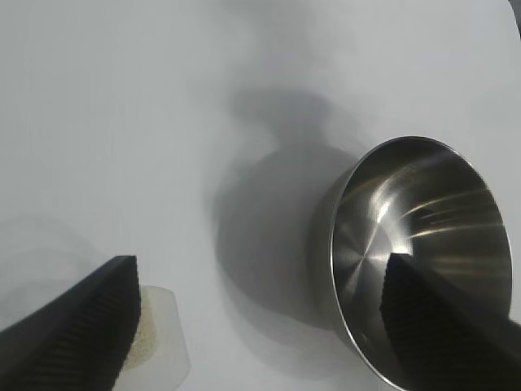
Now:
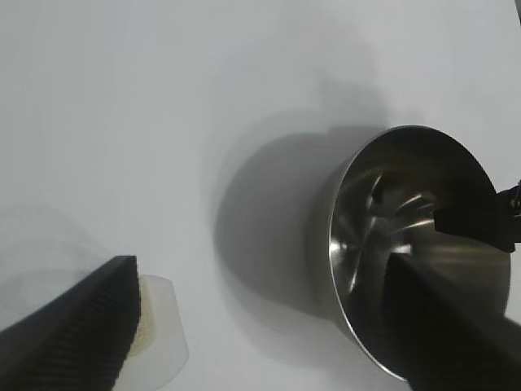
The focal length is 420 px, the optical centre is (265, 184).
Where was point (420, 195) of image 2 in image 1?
[421, 205]
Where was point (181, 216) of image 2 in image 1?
[183, 225]
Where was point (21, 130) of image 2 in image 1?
[24, 139]
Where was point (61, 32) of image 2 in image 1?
[65, 43]
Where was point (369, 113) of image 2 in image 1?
[370, 124]
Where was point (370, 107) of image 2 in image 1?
[371, 118]
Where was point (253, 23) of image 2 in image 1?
[255, 35]
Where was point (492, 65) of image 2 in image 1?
[491, 77]
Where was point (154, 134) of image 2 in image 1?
[156, 144]
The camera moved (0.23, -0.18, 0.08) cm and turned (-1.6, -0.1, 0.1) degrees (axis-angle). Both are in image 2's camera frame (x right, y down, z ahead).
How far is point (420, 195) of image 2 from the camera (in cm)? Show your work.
In image 1: (421, 205)
Lens distortion: small
Without the rotation = (421, 205) rotated by (1.6, 0.1, -0.1) degrees = (422, 193)
Parallax in x = 422 - 420 = 2 px, too small to triangulate
Depth ~ 41.1 cm
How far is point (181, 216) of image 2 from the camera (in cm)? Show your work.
In image 1: (183, 225)
Lens distortion: small
Without the rotation = (183, 225) rotated by (1.6, 0.1, -0.1) degrees = (184, 213)
Parallax in x = 184 - 181 = 3 px, too small to triangulate
Depth ~ 36.3 cm
